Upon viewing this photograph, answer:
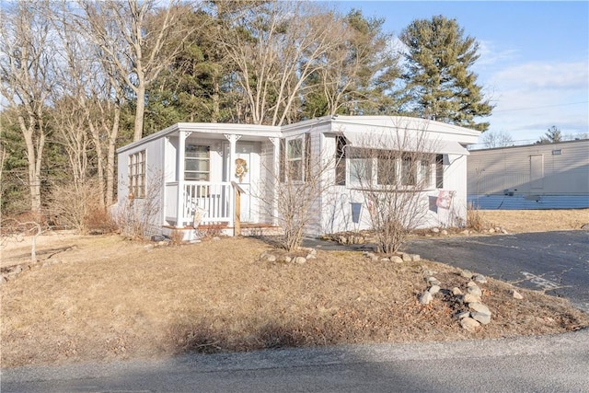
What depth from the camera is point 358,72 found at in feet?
86.4

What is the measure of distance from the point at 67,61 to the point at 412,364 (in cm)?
2348

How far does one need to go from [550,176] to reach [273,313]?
63.2 ft

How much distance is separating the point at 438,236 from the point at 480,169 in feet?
46.0

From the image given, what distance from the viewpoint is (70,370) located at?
3992mm

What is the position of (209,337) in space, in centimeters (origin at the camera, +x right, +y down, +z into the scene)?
(-84, 140, 470)

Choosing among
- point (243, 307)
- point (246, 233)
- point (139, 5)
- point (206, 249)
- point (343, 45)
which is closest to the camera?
point (243, 307)

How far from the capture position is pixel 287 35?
24.0 m

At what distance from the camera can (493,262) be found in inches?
304

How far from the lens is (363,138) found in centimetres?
983

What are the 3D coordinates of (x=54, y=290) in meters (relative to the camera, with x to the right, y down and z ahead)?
(-3.07, 1.20, 6.07)

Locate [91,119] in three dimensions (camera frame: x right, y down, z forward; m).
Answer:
(-9.92, -3.78, 23.17)

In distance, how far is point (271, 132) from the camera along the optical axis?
11211 millimetres

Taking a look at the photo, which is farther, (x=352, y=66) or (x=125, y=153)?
(x=352, y=66)

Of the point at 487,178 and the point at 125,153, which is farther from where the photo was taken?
the point at 487,178

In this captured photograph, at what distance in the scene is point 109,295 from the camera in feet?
19.0

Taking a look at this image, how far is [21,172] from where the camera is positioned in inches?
898

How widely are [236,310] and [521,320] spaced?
9.92ft

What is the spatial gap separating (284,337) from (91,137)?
22289 mm

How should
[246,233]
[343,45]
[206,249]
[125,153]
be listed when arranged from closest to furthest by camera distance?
[206,249] < [246,233] < [125,153] < [343,45]

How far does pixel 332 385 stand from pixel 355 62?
24.5 meters

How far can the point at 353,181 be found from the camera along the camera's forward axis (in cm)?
1075

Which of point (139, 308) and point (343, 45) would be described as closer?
point (139, 308)
